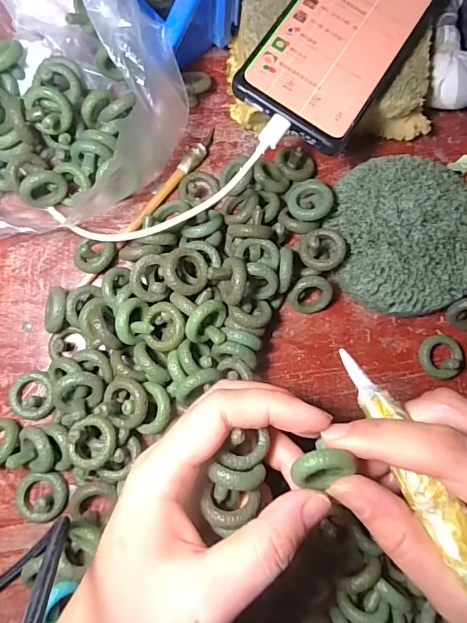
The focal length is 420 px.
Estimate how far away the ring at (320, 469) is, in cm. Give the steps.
Edge pixels: (291, 466), (358, 466)
Real size: about 2.7 cm
Size in pixels = 358 - 291 = 67 px
Distance = focal length * real size / size in pixels = 420 * 2.7 / 67 = 16.9 cm
